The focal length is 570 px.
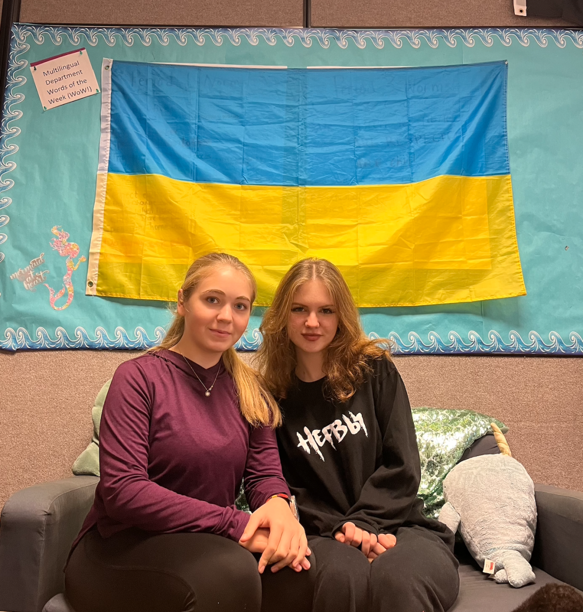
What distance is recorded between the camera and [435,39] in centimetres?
228

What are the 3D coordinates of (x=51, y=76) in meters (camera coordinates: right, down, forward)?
(-0.95, -0.91, 2.24)

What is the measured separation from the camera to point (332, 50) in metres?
2.27

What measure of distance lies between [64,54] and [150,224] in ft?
2.63

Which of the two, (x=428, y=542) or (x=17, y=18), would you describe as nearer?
(x=428, y=542)

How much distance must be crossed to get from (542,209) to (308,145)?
937 mm

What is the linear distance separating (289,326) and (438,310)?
0.83m

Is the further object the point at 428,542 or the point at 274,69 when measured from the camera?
the point at 274,69

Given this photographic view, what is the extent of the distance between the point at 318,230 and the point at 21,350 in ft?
3.89

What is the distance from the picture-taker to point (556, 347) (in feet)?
6.95

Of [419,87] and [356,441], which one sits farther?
[419,87]

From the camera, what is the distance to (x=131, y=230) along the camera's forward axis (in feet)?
6.98

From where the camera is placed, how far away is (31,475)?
202cm

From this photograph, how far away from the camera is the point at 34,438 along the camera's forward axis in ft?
6.72

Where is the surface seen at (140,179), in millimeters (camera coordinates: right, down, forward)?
(-573, -481, 2148)

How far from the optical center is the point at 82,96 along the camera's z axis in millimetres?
2232

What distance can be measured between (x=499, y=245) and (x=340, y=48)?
1.01 meters

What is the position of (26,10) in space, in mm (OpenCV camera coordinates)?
(-1086, -1210, 2318)

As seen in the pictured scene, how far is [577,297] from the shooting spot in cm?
215

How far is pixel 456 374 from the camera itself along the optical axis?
83.1 inches

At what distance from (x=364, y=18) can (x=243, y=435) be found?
1.84 meters

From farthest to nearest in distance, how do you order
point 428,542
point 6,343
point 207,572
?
point 6,343 > point 428,542 > point 207,572

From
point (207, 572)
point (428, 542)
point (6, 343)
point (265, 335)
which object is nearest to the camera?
point (207, 572)
